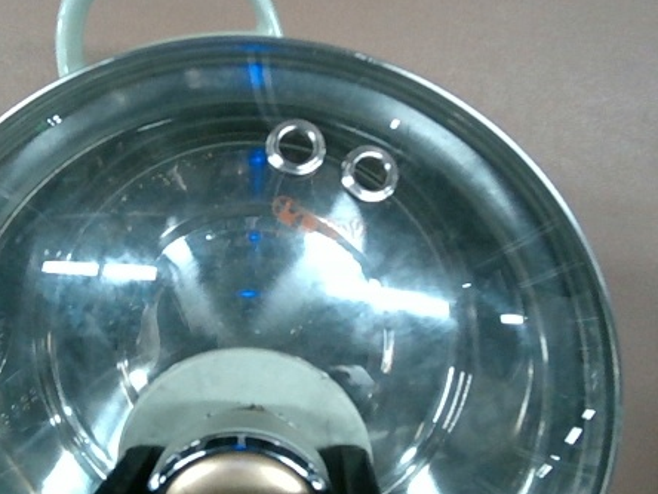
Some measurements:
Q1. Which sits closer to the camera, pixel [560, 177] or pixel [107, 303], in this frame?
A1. pixel [107, 303]

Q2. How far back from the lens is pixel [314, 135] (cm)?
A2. about 18.1 centimetres

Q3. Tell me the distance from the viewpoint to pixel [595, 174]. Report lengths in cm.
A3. about 31.6 centimetres

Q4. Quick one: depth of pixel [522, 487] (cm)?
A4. about 19.5 centimetres

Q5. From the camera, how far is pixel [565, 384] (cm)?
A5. about 19.3 centimetres

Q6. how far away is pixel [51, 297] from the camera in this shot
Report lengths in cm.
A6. about 18.7 centimetres

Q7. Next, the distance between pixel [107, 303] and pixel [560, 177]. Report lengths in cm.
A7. about 24.0 centimetres

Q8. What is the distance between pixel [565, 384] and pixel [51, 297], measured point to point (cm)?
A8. about 17.4 centimetres

